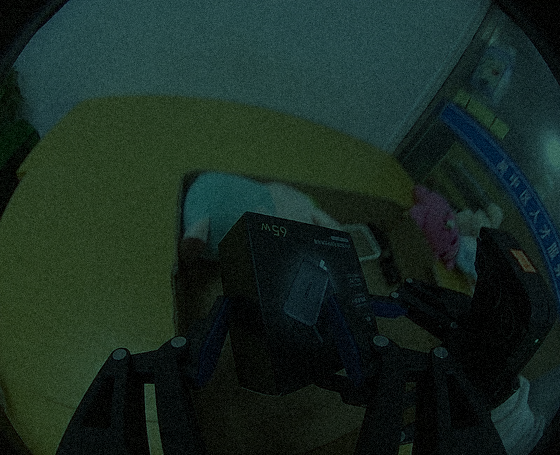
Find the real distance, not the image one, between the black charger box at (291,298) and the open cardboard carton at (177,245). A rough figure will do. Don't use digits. twelve centimetres
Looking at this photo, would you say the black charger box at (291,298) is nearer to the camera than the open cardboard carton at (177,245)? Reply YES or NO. YES
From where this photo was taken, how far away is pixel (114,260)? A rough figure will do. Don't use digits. twenty-one centimetres
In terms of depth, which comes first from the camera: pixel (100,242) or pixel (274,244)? pixel (274,244)
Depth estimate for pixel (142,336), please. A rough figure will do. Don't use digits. eighteen centimetres
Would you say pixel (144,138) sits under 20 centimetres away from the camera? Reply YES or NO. NO
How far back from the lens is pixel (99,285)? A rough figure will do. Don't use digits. nineteen centimetres
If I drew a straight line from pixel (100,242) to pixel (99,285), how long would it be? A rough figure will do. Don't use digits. six centimetres
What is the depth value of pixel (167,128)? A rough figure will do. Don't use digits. forty centimetres
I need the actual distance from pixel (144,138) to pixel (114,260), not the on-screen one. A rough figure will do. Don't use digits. thirty centimetres
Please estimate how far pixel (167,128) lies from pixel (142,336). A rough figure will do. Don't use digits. forty-four centimetres
